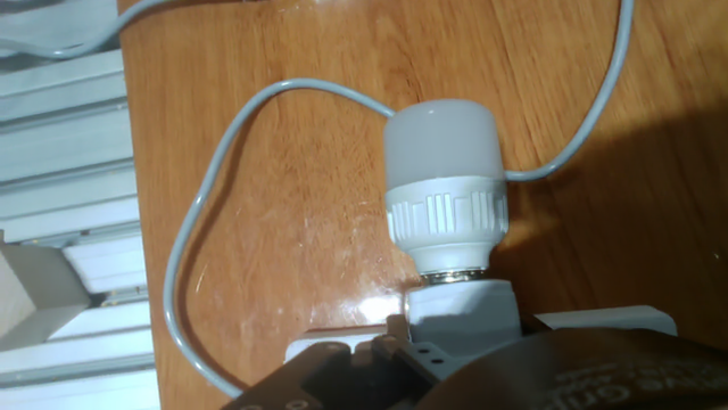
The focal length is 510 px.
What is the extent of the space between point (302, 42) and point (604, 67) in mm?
195

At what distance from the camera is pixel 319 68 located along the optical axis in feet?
1.13

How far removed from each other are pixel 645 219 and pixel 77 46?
40.0 centimetres

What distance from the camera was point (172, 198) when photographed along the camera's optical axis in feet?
1.15

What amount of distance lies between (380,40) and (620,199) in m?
0.18

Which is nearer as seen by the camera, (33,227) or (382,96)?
(382,96)

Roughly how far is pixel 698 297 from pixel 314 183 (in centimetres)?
23.9

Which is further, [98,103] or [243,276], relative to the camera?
[98,103]

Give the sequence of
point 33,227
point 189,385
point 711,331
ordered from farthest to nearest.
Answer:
point 33,227, point 189,385, point 711,331

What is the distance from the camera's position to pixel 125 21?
0.36 metres

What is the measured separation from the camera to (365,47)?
0.34 metres

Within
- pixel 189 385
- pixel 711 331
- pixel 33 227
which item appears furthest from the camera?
pixel 33 227

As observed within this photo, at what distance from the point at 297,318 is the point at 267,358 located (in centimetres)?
3.1

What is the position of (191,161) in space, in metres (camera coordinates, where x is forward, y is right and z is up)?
(0.350, -0.122, 0.031)

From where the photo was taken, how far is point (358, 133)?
0.34 m

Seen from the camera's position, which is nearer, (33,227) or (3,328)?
(3,328)

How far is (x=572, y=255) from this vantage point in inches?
12.20

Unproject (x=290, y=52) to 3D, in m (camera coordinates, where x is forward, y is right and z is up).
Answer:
(0.348, -0.055, 0.104)

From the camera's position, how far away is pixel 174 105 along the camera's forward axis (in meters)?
0.36

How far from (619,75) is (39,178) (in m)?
0.40

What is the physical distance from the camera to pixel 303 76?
1.132ft

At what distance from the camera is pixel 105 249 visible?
354 mm

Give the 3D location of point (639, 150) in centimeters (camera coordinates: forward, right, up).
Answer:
(31.1, 16.2, 3.4)
